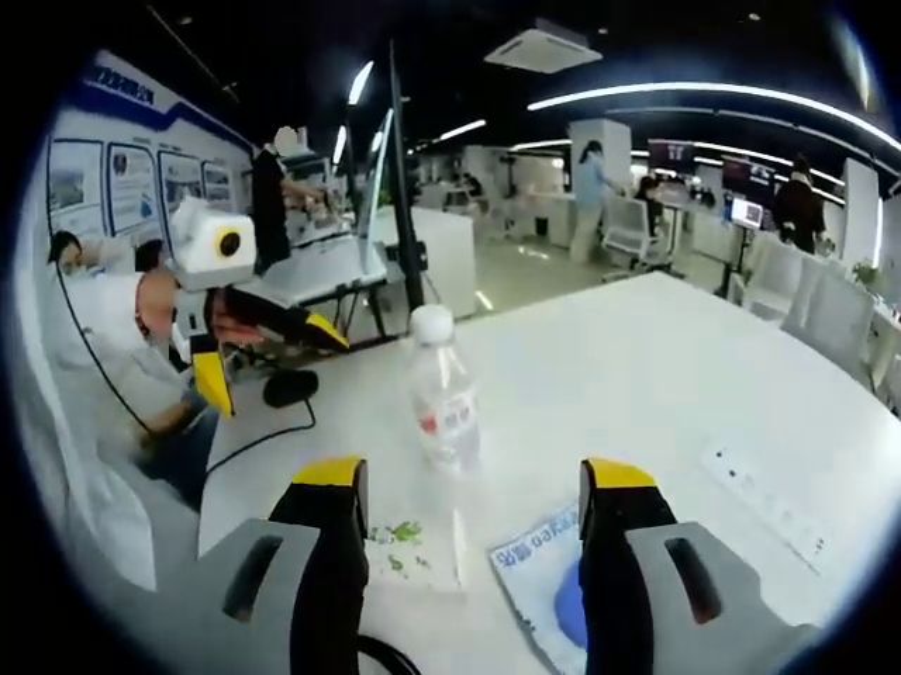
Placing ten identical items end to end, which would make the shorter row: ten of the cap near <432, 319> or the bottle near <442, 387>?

The cap.

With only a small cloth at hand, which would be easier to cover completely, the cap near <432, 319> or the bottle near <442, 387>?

The cap.

